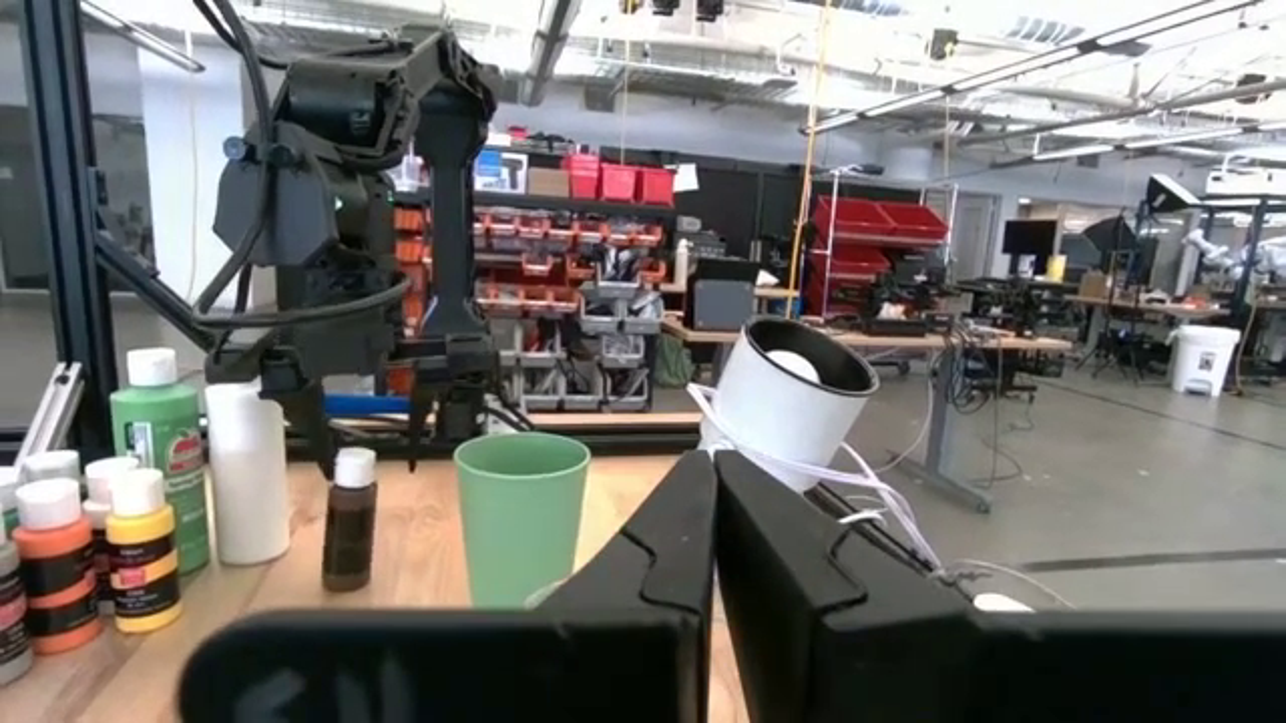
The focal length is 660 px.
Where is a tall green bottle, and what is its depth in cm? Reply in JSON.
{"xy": [153, 408], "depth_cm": 44.5}
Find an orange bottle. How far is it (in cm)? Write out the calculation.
Pixel: (51, 535)
Opposite edges: (43, 480), (70, 648)
Size in the image = √((70 - 43)² + (648 - 480)²) = 170 px
True size ≈ 10.3 cm
Depth = focal length · true size / size in the image = 660 · 10.3 / 170 = 40.0 cm
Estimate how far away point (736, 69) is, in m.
4.476
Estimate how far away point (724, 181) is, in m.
4.553
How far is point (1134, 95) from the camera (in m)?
4.684
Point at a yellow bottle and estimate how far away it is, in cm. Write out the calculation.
Pixel: (141, 521)
Opposite edges: (135, 471), (150, 631)
Size in the image = √((150 - 135)² + (631 - 471)²) = 161 px
True size ≈ 10.3 cm
Depth = focal length · true size / size in the image = 660 · 10.3 / 161 = 42.2 cm
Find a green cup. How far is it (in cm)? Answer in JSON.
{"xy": [507, 454], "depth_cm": 44.9}
